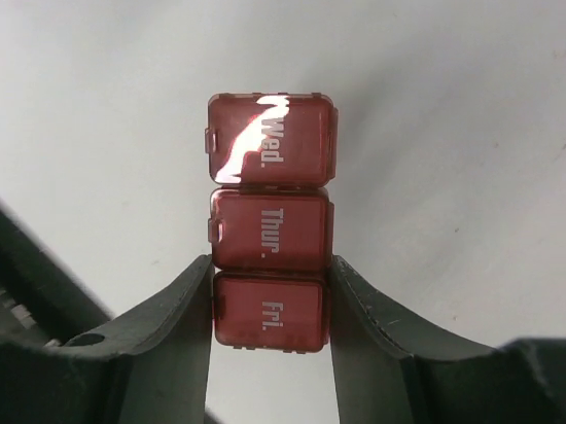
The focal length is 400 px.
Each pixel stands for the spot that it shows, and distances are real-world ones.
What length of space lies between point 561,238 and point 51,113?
0.261 m

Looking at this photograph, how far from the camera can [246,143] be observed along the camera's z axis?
0.126m

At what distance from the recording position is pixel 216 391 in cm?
22.3

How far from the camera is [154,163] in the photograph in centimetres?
20.9

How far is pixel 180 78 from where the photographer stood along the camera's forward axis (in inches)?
7.88

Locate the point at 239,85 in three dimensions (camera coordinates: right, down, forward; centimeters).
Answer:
(-2.1, -6.1, 19.6)

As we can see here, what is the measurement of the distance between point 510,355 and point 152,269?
0.666 ft

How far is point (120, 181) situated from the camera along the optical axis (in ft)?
0.703

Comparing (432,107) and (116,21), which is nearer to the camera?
(432,107)

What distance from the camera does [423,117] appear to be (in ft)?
0.600

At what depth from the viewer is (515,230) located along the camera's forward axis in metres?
0.183

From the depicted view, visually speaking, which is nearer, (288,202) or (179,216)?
(288,202)

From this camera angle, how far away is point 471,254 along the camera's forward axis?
18.7cm

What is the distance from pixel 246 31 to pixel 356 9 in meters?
0.052

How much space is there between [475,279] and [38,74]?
0.248m

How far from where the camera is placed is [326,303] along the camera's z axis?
133 millimetres

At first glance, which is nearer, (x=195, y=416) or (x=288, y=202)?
(x=195, y=416)

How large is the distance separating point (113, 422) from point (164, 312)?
0.108ft

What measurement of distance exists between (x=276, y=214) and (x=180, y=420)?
0.065m

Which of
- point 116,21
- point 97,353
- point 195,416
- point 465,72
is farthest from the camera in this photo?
point 116,21

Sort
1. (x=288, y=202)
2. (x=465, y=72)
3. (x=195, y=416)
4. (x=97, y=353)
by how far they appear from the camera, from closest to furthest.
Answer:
1. (x=97, y=353)
2. (x=195, y=416)
3. (x=288, y=202)
4. (x=465, y=72)

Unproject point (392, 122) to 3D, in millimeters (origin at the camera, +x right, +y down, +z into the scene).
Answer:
(50, -41, 185)

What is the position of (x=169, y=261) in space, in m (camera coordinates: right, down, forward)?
(-0.062, 0.027, 0.216)
